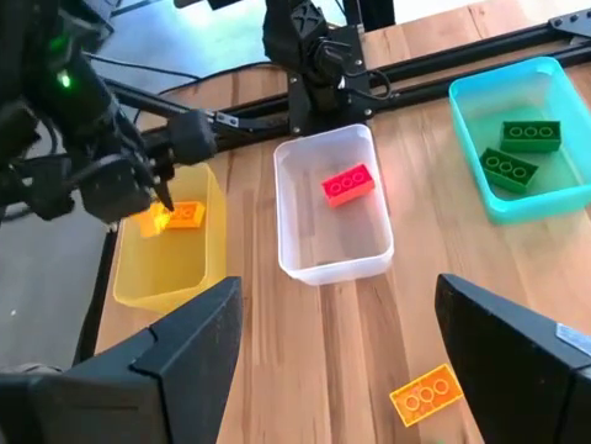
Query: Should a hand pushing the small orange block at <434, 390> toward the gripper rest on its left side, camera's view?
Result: No.
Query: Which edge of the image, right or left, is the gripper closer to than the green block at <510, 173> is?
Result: Left.
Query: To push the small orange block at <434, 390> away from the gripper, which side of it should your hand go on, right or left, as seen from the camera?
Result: Left.
